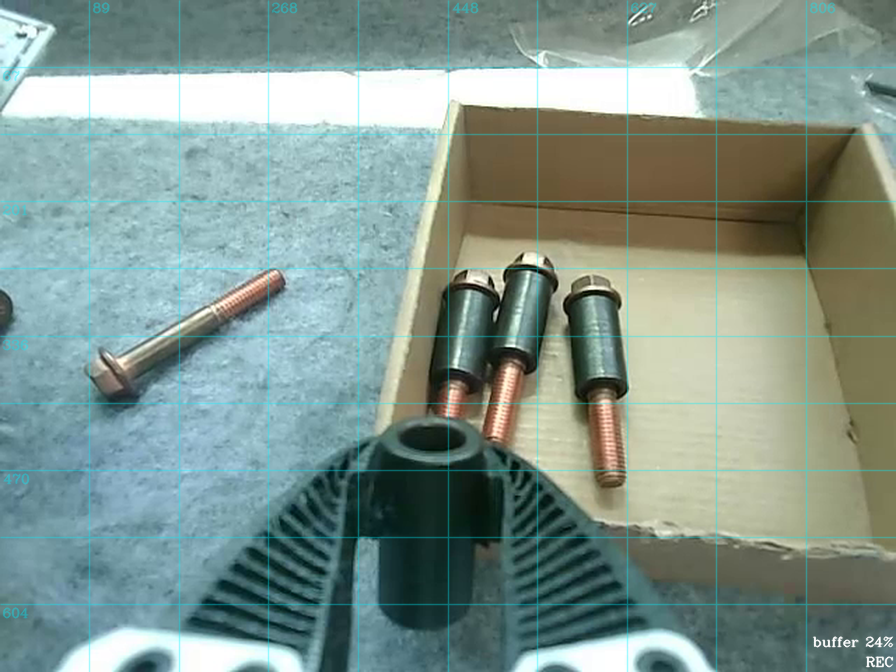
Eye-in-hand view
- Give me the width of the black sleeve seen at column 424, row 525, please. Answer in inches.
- 0.9 inches
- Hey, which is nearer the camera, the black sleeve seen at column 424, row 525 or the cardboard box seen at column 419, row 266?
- the black sleeve
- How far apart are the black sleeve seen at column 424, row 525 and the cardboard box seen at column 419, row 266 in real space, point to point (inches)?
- 3.6 inches
